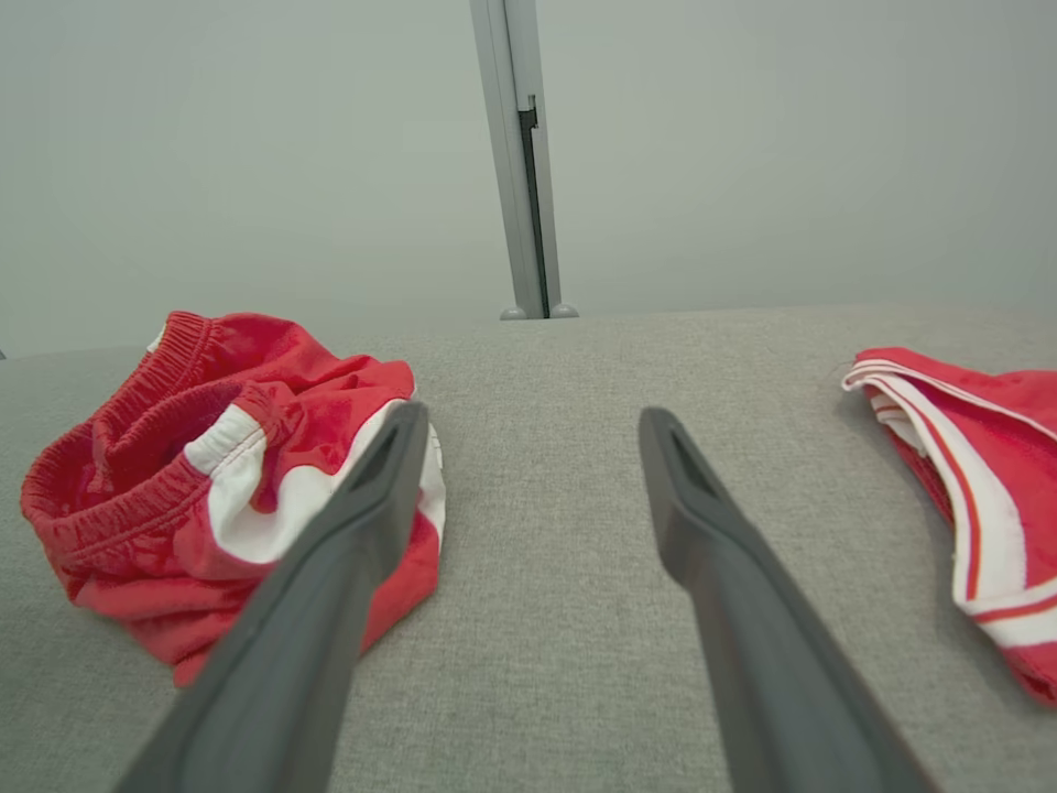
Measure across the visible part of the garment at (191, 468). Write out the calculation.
True size ~ 14.7 cm
Edge pixels: (85, 607), (300, 328)
Apparent size = sqrt((300 - 85)**2 + (607 - 328)**2) = 352 px
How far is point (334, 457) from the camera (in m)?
0.22
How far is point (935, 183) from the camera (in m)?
0.60
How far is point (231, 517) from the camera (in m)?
0.18
